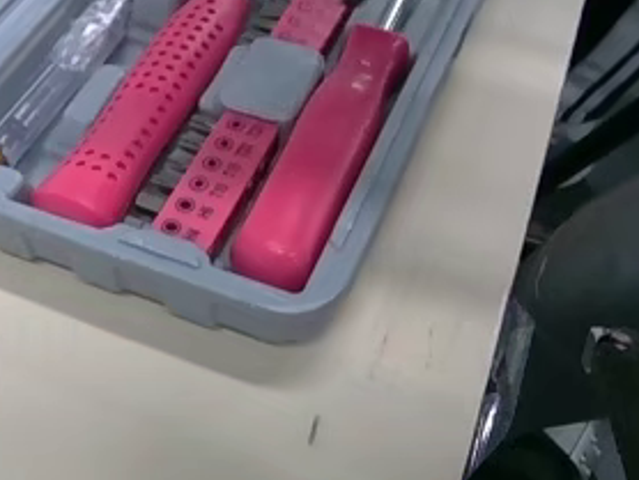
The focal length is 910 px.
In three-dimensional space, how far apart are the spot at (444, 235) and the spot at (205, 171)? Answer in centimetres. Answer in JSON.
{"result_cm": 6.7}
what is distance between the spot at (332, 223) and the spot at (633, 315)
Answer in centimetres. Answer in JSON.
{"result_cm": 22.9}
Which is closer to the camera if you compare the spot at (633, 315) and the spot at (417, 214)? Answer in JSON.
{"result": "spot at (417, 214)"}
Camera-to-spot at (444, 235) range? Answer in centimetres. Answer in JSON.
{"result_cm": 24.7}
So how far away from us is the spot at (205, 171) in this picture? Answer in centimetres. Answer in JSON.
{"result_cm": 23.3}
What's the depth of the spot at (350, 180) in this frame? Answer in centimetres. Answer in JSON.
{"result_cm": 23.5}
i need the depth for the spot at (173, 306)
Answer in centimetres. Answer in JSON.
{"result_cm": 21.6}
